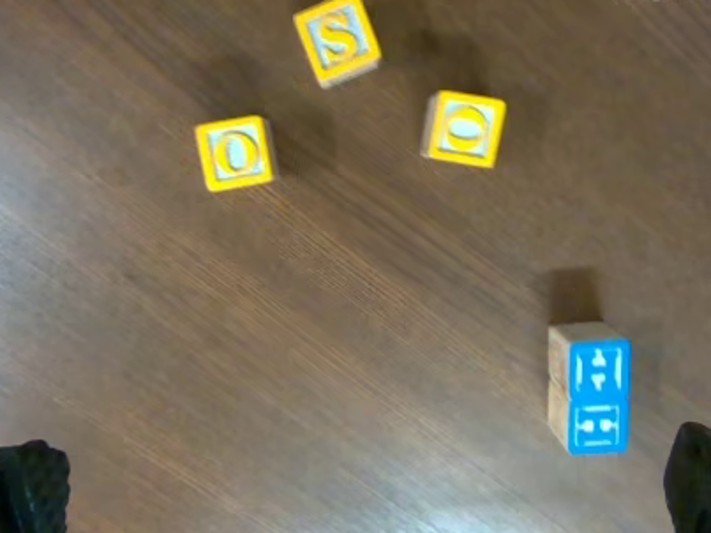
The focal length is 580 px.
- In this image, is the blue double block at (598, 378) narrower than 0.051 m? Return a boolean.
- true
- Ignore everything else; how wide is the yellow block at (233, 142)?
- approximately 0.032 m
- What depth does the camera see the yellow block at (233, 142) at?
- approximately 0.261 m
